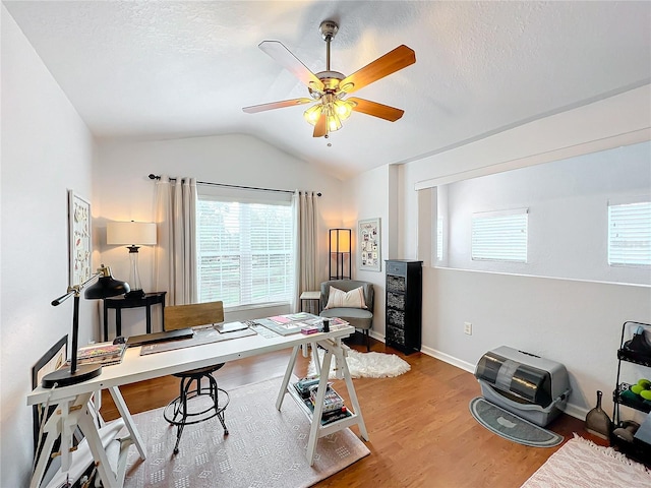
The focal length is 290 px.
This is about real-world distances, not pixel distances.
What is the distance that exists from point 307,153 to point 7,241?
331 cm

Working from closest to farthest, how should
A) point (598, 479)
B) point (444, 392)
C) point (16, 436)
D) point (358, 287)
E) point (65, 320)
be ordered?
point (16, 436)
point (598, 479)
point (65, 320)
point (444, 392)
point (358, 287)

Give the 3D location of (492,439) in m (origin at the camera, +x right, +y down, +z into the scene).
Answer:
(1.19, 1.39, 2.03)

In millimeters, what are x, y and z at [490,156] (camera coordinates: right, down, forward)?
(1604, -854, 2781)

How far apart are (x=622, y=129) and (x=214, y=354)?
3.06 metres

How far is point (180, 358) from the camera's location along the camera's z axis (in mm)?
1522

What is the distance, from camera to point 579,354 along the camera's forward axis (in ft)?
7.57

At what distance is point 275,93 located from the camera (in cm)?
267

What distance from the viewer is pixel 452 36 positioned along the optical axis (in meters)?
1.84

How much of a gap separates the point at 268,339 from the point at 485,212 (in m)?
4.19

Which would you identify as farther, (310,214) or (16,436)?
(310,214)

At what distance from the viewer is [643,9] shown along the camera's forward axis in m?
1.48

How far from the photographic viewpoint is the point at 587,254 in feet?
11.3

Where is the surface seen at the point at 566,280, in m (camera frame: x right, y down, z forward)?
(2.03, 0.30, 2.42)

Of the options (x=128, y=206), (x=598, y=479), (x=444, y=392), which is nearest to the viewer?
(x=598, y=479)

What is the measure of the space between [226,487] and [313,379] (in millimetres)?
931

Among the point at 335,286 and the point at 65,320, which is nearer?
the point at 65,320

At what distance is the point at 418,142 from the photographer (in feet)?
10.4

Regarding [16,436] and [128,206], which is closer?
[16,436]

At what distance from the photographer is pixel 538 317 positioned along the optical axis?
2561mm

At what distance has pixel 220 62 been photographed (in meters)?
2.10

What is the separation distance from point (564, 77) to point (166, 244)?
400 centimetres

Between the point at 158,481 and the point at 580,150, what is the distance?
3.66m
